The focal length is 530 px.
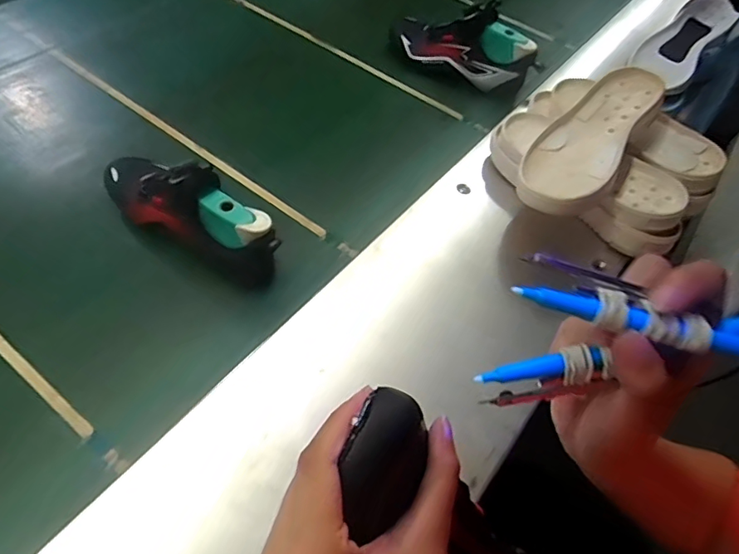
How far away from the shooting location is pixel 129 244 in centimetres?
58.3

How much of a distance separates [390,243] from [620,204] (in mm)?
250

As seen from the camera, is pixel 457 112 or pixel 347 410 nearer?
pixel 347 410

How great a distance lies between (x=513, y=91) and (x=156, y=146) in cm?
51.6

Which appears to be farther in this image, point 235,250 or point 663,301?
point 235,250

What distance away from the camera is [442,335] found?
533 mm

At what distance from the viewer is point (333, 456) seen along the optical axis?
212 millimetres

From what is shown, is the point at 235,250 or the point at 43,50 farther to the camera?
the point at 43,50

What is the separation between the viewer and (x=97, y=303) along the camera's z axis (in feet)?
1.766

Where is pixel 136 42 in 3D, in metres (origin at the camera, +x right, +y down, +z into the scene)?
(-0.354, -0.357, 0.799)

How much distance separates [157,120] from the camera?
70.2cm

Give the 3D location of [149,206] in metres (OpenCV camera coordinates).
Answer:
(-0.231, -0.074, 0.551)

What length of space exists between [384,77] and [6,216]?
54.6cm

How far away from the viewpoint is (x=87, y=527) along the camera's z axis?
41.5 centimetres

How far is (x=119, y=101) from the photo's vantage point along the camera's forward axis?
722 millimetres

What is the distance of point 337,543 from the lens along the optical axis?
0.194m

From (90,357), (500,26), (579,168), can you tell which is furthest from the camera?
(500,26)

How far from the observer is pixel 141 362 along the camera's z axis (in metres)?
0.501

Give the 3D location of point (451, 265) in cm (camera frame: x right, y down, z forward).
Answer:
(9.1, -1.2, 58.2)

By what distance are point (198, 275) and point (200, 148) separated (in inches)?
8.57

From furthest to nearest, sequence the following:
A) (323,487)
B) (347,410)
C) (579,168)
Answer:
1. (579,168)
2. (347,410)
3. (323,487)

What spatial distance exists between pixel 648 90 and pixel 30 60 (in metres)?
0.838

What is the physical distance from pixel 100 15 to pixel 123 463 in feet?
2.399
